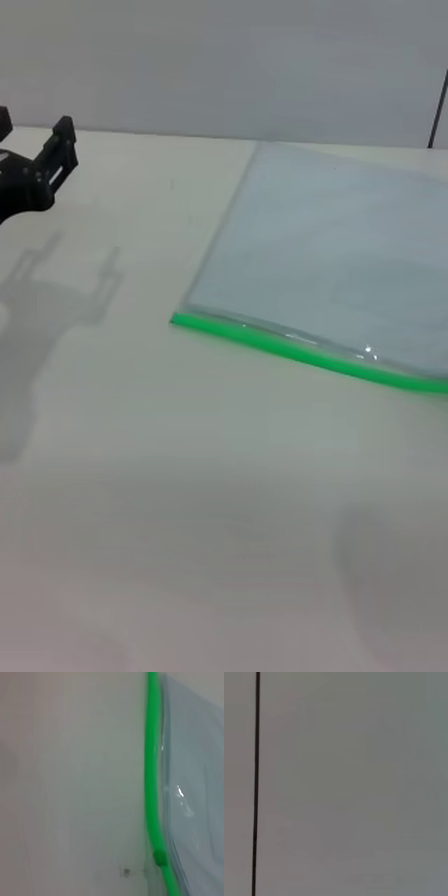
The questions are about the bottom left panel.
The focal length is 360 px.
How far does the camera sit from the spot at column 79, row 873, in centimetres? 21.6
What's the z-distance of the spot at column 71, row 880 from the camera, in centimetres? 21.1
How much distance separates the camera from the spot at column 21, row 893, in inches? 7.6
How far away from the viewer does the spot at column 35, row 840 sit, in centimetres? 21.1
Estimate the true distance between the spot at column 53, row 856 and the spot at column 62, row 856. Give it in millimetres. 6
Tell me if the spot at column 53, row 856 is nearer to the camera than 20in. yes
